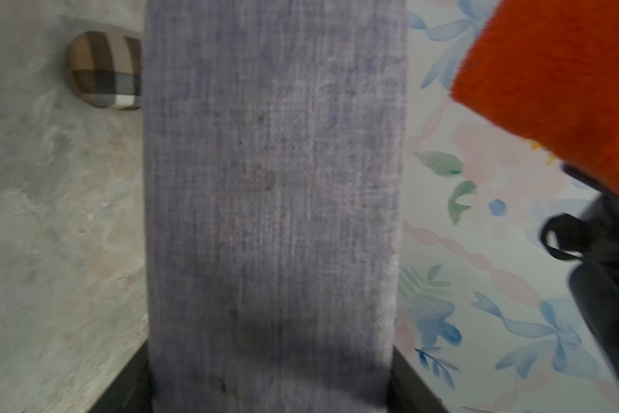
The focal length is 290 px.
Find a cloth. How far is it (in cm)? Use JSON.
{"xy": [275, 64], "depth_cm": 5.7}
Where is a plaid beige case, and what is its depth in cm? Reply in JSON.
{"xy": [104, 56], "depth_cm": 24.8}
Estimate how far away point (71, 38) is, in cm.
26.3
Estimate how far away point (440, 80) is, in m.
0.59
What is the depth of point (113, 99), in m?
0.25
